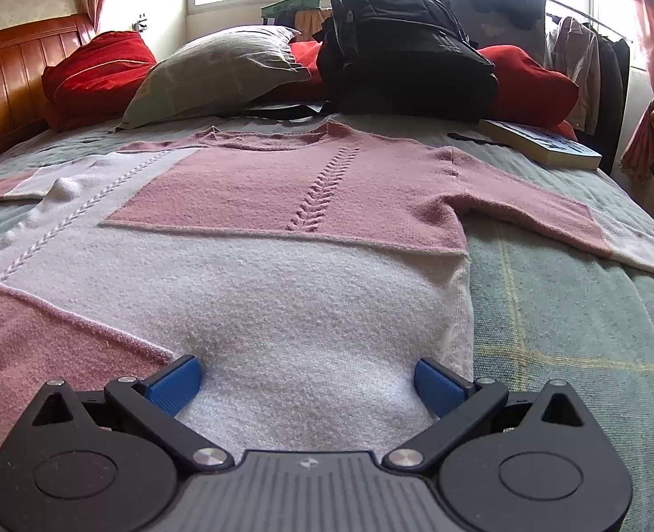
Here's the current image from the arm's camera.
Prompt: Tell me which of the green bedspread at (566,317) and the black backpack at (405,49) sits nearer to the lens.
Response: The green bedspread.

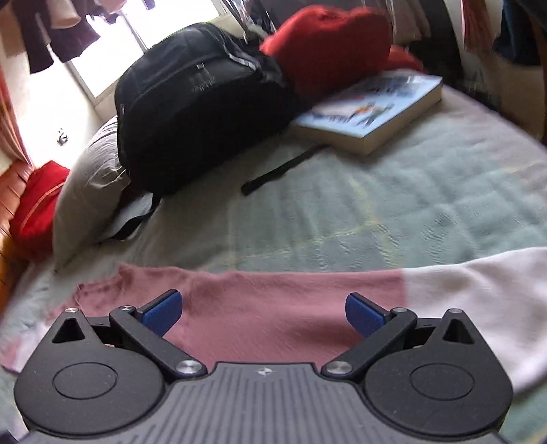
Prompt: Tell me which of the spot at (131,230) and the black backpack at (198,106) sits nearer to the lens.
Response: The black backpack at (198,106).

